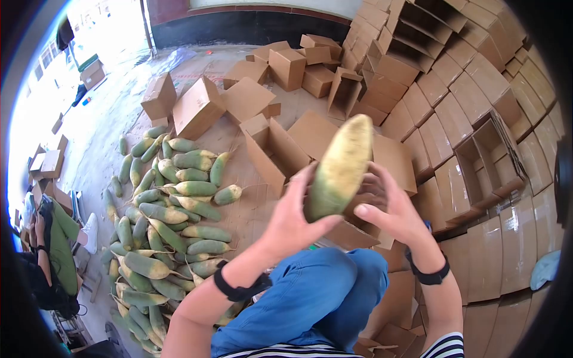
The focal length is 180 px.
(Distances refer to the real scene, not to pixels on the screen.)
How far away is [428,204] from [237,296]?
35.78 inches

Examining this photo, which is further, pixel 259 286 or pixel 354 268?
pixel 354 268

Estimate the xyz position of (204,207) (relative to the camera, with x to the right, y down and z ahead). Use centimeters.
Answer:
(-34.1, 10.5, 68.1)

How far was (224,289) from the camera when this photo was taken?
8.89 inches

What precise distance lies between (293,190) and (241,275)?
14.3 cm

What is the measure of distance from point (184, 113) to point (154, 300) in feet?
2.819

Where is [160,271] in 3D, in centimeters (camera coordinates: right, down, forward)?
(-46.0, 32.3, 47.9)

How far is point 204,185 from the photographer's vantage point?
0.720 m

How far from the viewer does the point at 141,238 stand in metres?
0.538

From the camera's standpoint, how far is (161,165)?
71.6 cm

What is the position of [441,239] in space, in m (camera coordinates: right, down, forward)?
(0.781, 0.297, 0.668)

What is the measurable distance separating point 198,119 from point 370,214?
859mm

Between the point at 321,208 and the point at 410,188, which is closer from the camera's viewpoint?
the point at 321,208

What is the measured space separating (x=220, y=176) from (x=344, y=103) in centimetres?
95.5

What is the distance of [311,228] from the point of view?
0.242 metres

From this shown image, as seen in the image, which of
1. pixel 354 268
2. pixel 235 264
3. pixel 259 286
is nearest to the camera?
pixel 235 264

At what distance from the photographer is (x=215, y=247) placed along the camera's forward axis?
0.636 meters

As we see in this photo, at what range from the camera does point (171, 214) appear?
62.2cm

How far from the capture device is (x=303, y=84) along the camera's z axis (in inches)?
46.79

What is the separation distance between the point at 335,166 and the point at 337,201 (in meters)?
0.050

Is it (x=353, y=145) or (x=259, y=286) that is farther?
(x=259, y=286)

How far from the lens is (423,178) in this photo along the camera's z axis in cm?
74.7

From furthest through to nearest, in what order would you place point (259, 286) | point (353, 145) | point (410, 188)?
point (410, 188), point (259, 286), point (353, 145)
